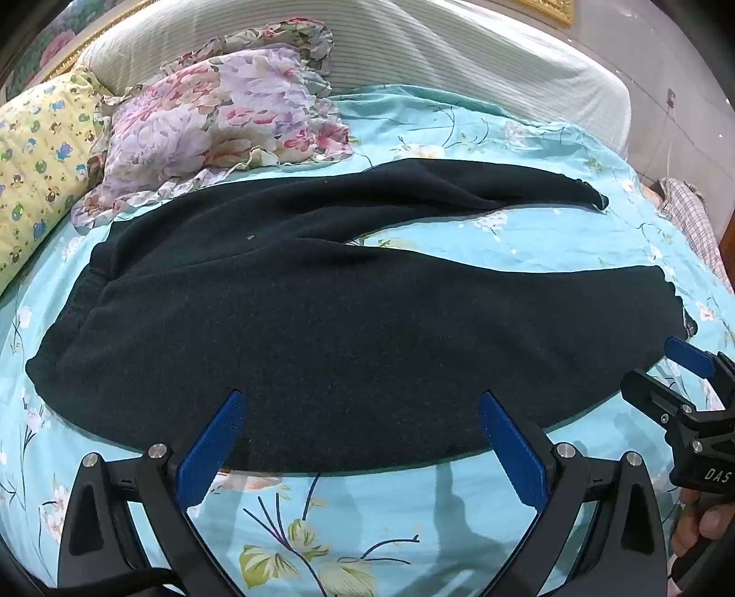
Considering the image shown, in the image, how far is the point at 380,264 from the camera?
0.205 meters

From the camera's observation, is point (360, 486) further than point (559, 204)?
No

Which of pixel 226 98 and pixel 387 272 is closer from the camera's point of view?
pixel 387 272

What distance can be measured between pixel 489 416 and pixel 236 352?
14.5cm

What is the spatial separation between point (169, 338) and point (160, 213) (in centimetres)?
17.5

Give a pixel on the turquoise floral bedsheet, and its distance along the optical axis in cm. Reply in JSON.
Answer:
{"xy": [367, 527], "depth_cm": 10.7}

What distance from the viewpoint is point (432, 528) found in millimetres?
105

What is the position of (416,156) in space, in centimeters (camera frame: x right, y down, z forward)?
(8.3, -22.7, 37.3)

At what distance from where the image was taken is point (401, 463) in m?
0.130

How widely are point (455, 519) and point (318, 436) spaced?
0.085 metres

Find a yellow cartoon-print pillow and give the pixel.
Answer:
[42, 170]

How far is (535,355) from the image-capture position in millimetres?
165

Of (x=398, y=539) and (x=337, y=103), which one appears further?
(x=337, y=103)

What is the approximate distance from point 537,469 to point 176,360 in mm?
198

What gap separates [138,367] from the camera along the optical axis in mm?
150

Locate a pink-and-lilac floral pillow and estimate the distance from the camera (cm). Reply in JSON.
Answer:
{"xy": [220, 120], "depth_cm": 29.1}

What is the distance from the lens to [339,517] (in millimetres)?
111

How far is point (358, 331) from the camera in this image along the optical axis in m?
0.175

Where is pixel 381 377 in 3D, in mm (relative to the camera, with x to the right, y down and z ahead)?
(11, 39, 158)

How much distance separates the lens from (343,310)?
184 millimetres
